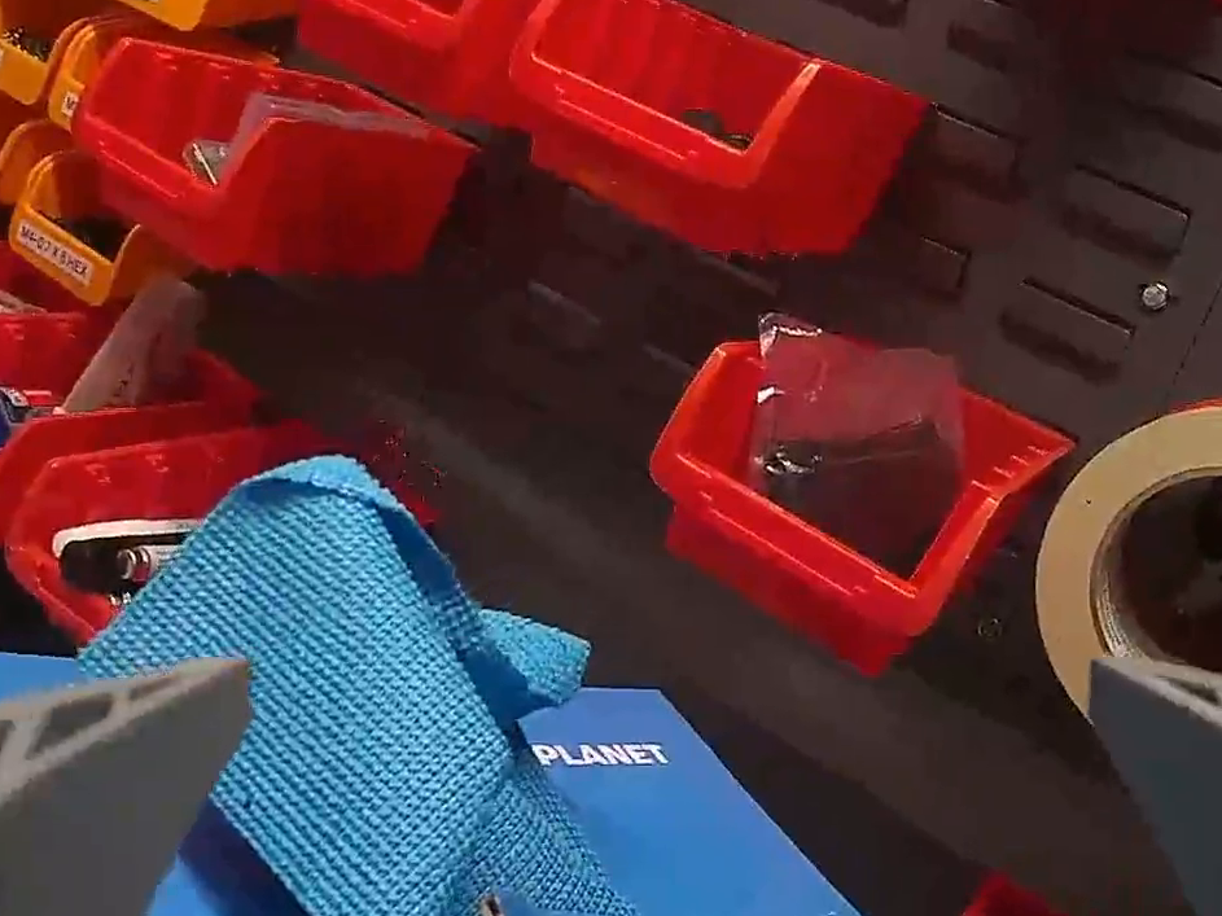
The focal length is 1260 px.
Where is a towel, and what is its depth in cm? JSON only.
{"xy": [346, 748], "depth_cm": 19.7}
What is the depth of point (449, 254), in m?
0.64
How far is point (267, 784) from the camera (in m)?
0.20
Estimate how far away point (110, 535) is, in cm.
52.2
